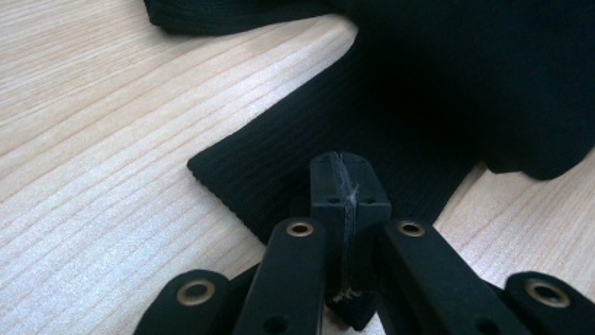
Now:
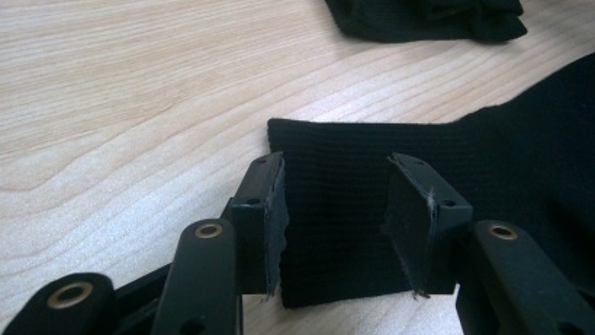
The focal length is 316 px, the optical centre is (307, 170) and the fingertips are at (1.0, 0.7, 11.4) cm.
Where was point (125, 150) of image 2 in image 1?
out of view
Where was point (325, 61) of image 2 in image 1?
[136, 73]
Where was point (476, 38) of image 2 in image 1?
[340, 11]
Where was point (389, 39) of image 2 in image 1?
[225, 30]
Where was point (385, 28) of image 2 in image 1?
[217, 17]
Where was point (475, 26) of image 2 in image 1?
out of view
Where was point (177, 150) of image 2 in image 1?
out of view
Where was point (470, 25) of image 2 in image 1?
out of view
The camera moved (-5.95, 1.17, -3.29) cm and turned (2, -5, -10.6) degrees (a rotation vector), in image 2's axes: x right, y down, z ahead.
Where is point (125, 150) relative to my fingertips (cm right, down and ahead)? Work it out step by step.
In image 1: out of view, so can't triangulate
Estimated depth ≈ 12.7 cm
Right of the camera = (x - centre x) * depth / focal length = (125 - 307) * 12.7 / 316 = -7.3 cm
Down from the camera = (y - centre y) * depth / focal length = (150 - 170) * 12.7 / 316 = -0.8 cm
From the fingertips = (right, down, depth) - fingertips = (-7.3, -0.8, 12.7) - (1.0, 0.7, 11.4) = (-8.3, -1.5, 1.3) cm
Is that point where the fingertips would close? no
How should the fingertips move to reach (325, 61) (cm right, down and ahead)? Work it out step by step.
In image 1: (136, 73)
Lens distortion: small
Without the rotation = (136, 73) rotated by (-2, 5, 10.6) degrees = (190, 63)
Disparity in x = 190 - 325 = -135 px
Pixels from centre = 190 - 307 = -117 px
Depth = (focal length * move right - pixels from centre * move ahead) / disparity = (316 * (-5.95) - (-117) * (-3.29)) / (-135) = (-1880.2 - 384.93) / (-135) = -2265.13 / (-135) = 16.8 cm
Right of the camera = (x - centre x) * depth / focal length = (325 - 307) * 16.8 / 316 = 1.0 cm
Down from the camera = (y - centre y) * depth / focal length = (61 - 170) * 16.8 / 316 = -5.8 cm
From the fingertips = (right, down, depth) - fingertips = (1.0, -5.8, 16.8) - (1.0, 0.7, 11.4) = (0.0, -6.5, 5.4) cm
Is that point where the fingertips would close? no
